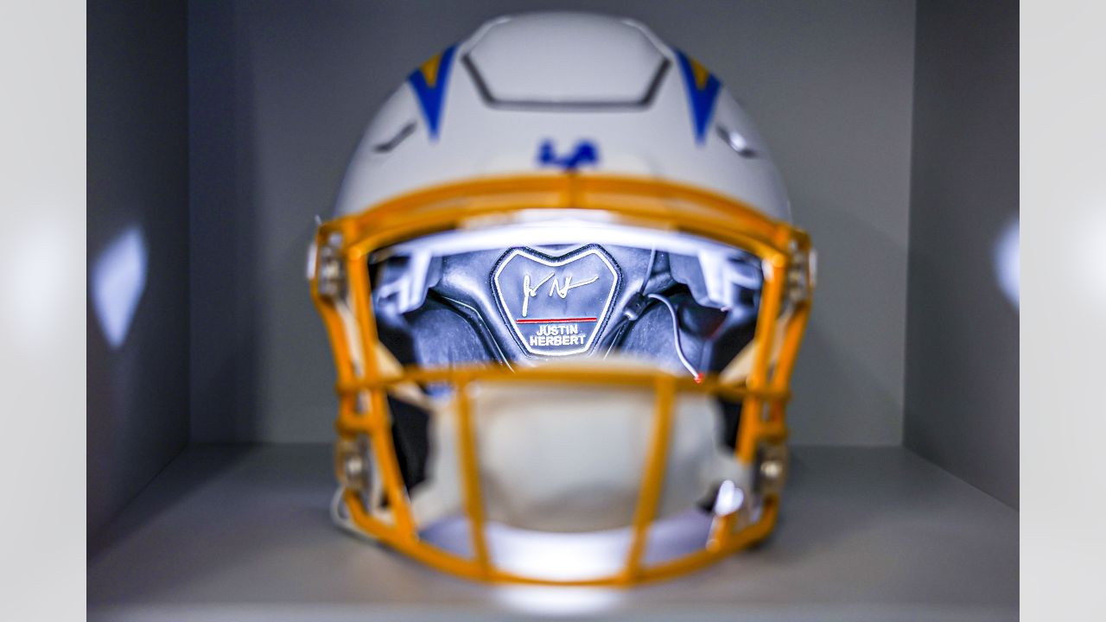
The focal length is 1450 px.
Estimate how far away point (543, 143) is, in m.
0.716
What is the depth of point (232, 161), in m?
0.959
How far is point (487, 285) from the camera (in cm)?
92.2
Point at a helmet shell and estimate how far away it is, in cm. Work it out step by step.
Location: (562, 115)
Opposite edges: (376, 115), (751, 122)
Apparent size = √((751 - 376)² + (122 - 115)²) = 375 px
Physical size ≈ 19.2 cm
Distance = focal length · physical size / apparent size = 1450 · 19.2 / 375 = 74.2 cm
